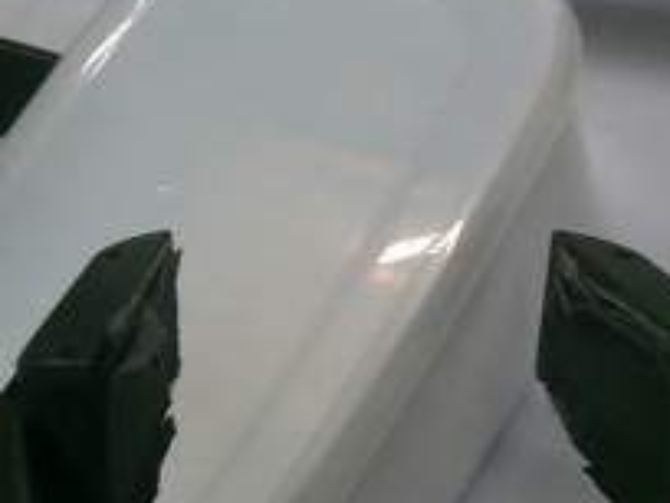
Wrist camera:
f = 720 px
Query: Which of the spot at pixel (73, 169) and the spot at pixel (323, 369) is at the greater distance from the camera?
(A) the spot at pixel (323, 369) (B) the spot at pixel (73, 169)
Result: (B) the spot at pixel (73, 169)
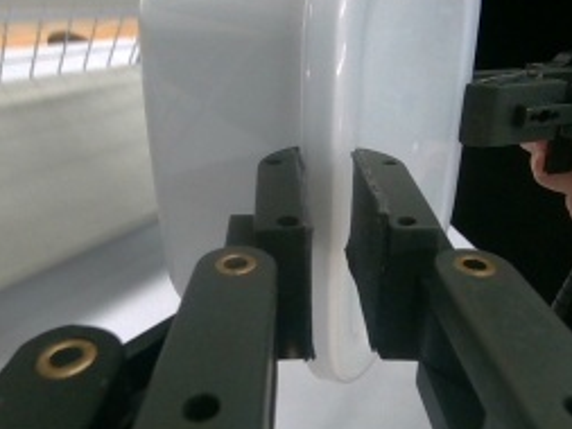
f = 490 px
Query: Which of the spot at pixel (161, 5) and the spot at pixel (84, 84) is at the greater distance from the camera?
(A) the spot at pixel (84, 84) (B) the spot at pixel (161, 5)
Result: (A) the spot at pixel (84, 84)
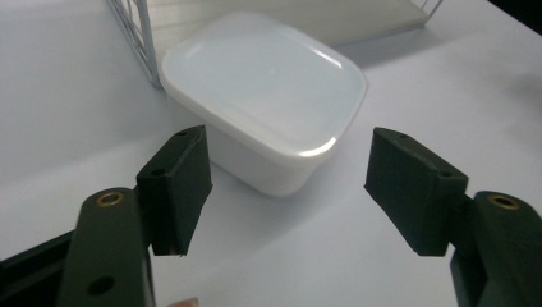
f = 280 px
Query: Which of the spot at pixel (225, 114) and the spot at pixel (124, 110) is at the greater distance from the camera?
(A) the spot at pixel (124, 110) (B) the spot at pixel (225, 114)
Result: (A) the spot at pixel (124, 110)
